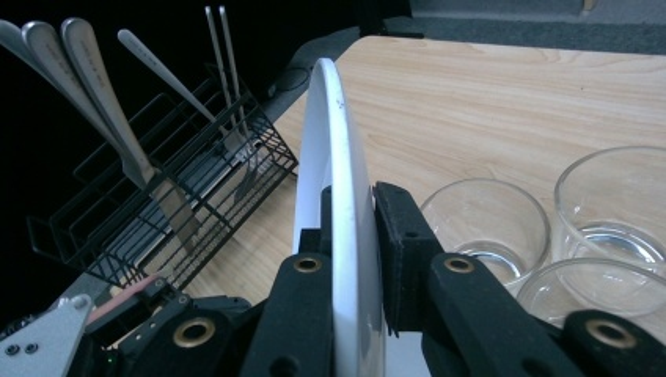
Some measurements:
Input: What's the depth to the point at (354, 277)?
Output: Approx. 6.6 centimeters
Input: Depth of the plate seen at (338, 179) from the viewer?
Output: Approx. 7.9 centimeters
Input: The point at (261, 178) or the point at (478, 285), which one's closer?
Output: The point at (478, 285)
Input: How far is the plate seen at (338, 179) to the point at (478, 285)?
Output: Approx. 3.6 centimeters
Input: Distance between the point at (261, 178) and the point at (610, 198) please
Output: Approx. 32.0 centimeters
Input: Compute the depth of the point at (641, 297) in camera coordinates.
Output: Approx. 16.9 centimeters
Input: depth from camera for the point at (296, 266)
Output: Approx. 7.3 centimeters
